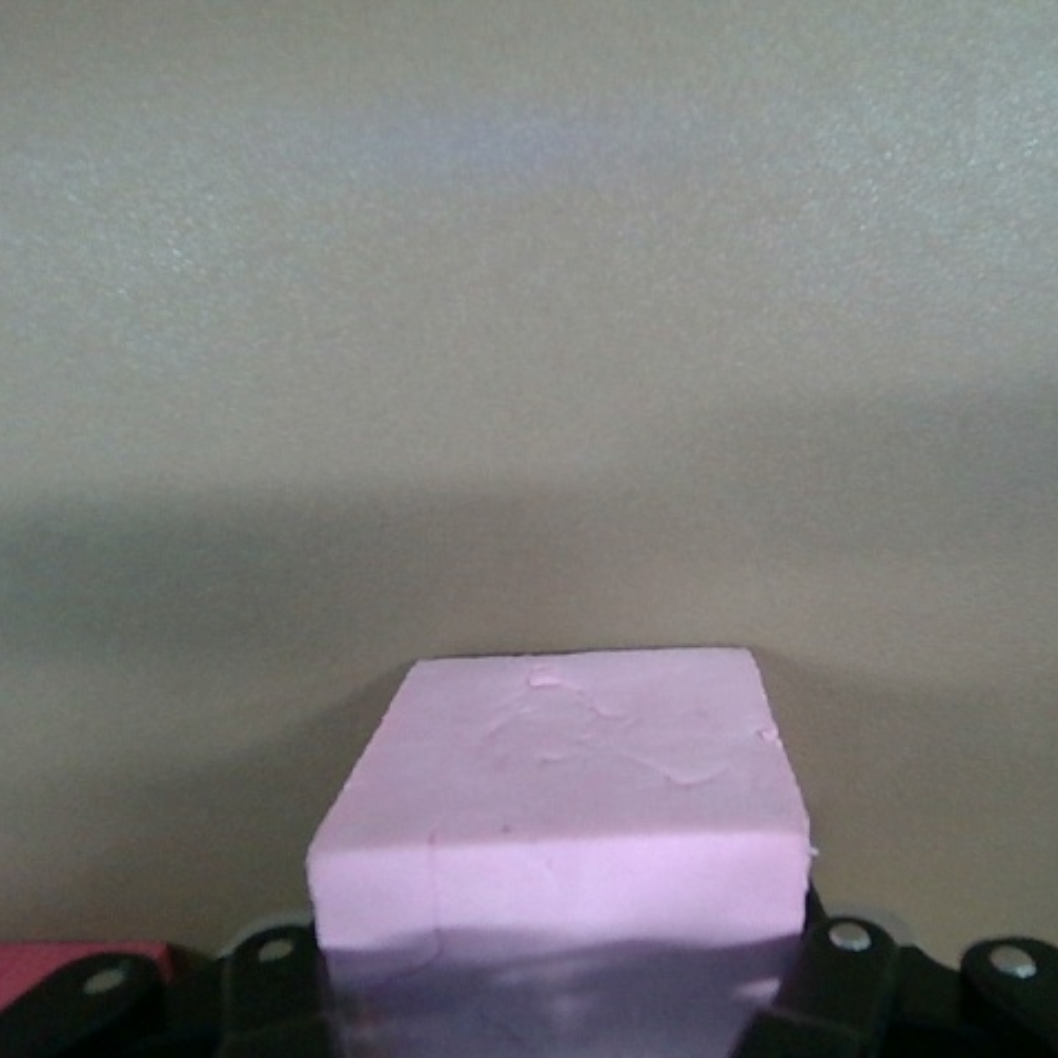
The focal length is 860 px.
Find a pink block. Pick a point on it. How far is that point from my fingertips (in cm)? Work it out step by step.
Where the fingertips would meet: at (585, 848), depth ≈ 16.4 cm
Pink block: at (560, 855), depth ≈ 10.4 cm
Ahead = object depth - fingertip depth = 10.4 - 16.4 = -6.0 cm
Right of the fingertips ≈ 0.1 cm
Down from the fingertips ≈ -2.1 cm
Distance = √(ahead² + right² + down²) = √((-6.0)² + 0.1² + (-2.1)²) = 6.4 cm
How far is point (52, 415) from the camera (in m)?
0.15
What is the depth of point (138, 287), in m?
0.15
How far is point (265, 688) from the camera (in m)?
0.17
